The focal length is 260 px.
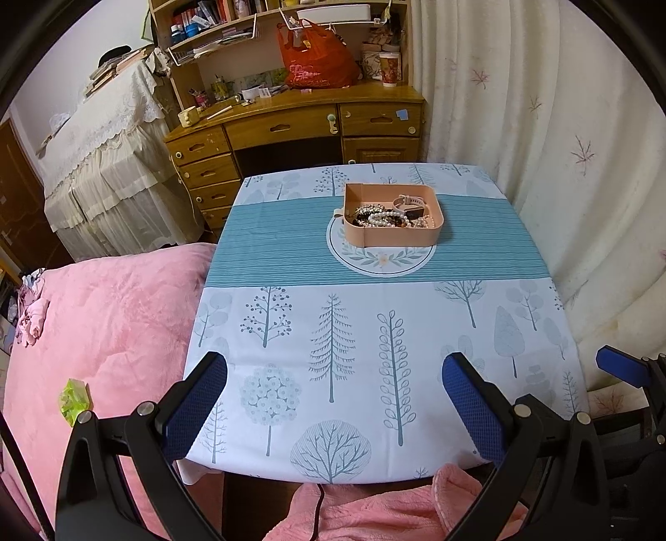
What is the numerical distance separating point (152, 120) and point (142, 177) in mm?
313

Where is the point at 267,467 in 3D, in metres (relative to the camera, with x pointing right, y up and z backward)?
(-0.084, -0.241, -0.261)

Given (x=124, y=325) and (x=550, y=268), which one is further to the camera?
(x=124, y=325)

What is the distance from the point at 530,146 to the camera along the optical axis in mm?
384

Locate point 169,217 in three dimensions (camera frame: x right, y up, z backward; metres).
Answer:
(-0.882, 0.352, -1.163)

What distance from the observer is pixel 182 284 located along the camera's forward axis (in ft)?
2.059

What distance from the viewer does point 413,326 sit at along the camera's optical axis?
0.353m

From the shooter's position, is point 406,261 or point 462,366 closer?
point 462,366

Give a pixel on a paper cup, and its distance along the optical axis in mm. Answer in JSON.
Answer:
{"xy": [390, 69], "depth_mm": 814}

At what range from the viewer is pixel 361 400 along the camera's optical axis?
11.99 inches

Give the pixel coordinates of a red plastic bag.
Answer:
(316, 58)

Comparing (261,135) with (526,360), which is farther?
(261,135)

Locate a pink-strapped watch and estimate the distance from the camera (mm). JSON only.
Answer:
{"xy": [410, 204], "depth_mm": 493}

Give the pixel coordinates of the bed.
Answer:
(104, 325)

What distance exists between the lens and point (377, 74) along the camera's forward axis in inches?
37.55

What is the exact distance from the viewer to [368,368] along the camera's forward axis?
0.327 metres

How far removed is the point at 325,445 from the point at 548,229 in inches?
21.21

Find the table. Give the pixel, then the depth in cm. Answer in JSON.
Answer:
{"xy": [520, 258], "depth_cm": 39.5}

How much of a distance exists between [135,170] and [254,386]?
1.265 m

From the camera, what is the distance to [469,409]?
0.079 metres

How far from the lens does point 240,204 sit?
1.853 feet

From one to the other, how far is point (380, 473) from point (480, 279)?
1.104 feet

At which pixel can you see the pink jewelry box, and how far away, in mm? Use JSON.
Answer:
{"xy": [393, 233], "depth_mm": 413}
